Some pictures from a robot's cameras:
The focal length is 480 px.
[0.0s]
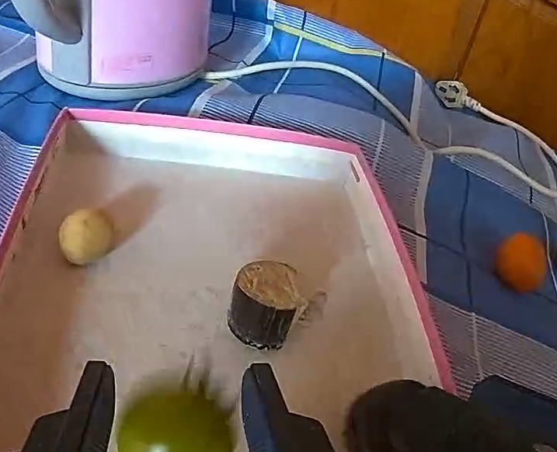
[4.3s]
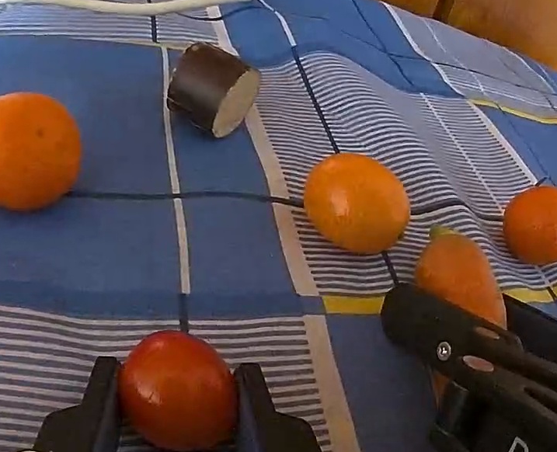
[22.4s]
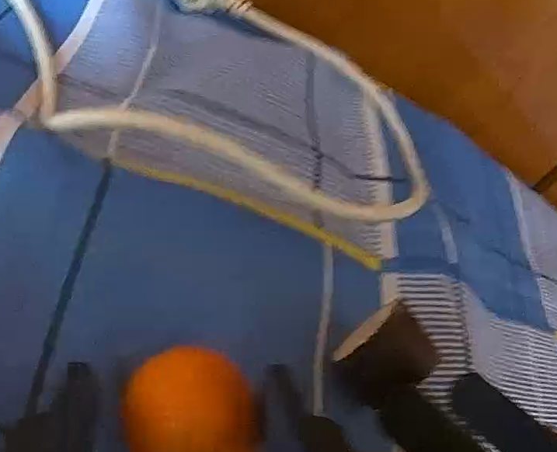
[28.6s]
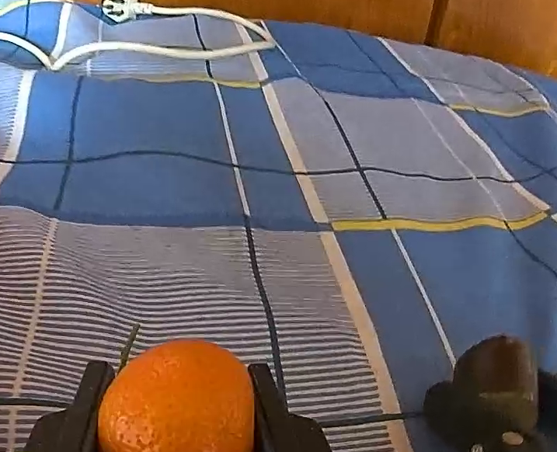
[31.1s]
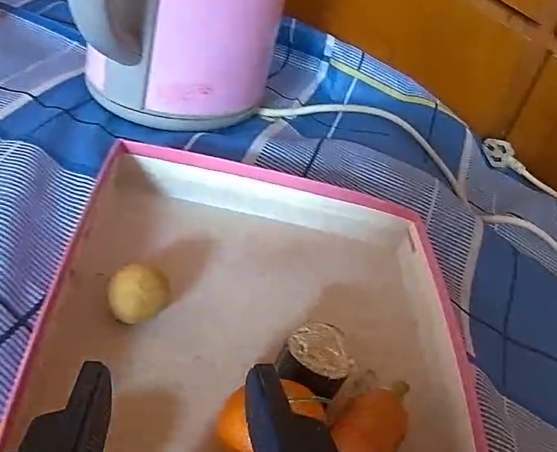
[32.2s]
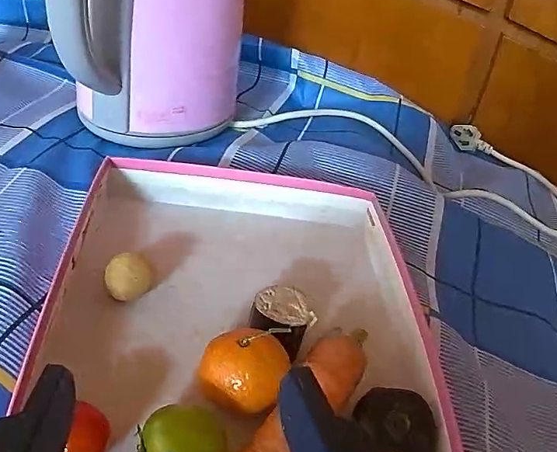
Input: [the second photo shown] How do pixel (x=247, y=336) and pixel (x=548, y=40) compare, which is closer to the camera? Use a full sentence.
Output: Measured from the camera, the closer of pixel (x=247, y=336) and pixel (x=548, y=40) is pixel (x=247, y=336).
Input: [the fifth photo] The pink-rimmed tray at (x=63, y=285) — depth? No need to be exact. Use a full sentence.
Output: The pink-rimmed tray at (x=63, y=285) lies at roughly 178 mm from the camera.
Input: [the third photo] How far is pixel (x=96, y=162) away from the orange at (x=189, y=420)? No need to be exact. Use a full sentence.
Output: As the crow flies, pixel (x=96, y=162) to the orange at (x=189, y=420) is 90 mm.
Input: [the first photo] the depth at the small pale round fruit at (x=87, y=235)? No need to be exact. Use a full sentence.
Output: The z-distance from the camera to the small pale round fruit at (x=87, y=235) is 203 mm.
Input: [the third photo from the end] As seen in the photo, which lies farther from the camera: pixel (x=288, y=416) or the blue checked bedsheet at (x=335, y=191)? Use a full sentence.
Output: Of pixel (x=288, y=416) and the blue checked bedsheet at (x=335, y=191), the more distant from the viewpoint is the blue checked bedsheet at (x=335, y=191).
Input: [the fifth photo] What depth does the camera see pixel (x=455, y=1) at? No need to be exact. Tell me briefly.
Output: The image puts pixel (x=455, y=1) at a depth of 431 mm.
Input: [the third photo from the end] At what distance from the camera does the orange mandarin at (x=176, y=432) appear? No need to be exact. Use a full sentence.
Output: Seen from the camera, the orange mandarin at (x=176, y=432) lies at a depth of 80 mm.
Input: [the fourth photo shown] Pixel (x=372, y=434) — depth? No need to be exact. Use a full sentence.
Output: The estimated depth of pixel (x=372, y=434) from the camera is 159 mm.
